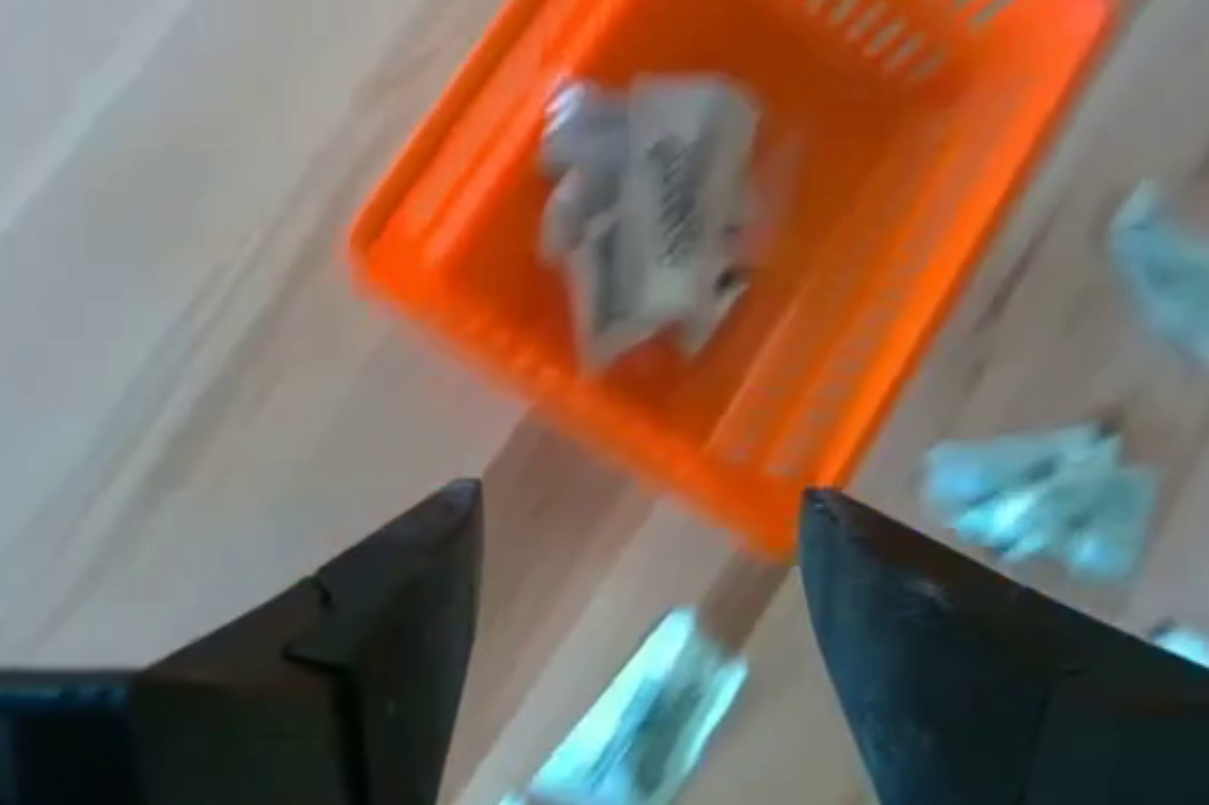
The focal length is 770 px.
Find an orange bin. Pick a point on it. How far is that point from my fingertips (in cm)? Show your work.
Where the fingertips would meet: pixel (654, 528), depth ≈ 11.0 cm
Orange bin: pixel (904, 58), depth ≈ 21.8 cm
Forward = object depth - fingertip depth = 21.8 - 11.0 = 10.8 cm
Right of the fingertips ≈ 8.2 cm
Down from the fingertips ≈ -11.5 cm
Straight-line distance = √(forward² + right² + down²) = √(10.8² + 8.2² + (-11.5)²) = 17.8 cm
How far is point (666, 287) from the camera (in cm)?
20.1
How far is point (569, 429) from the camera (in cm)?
21.3
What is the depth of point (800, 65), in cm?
22.3
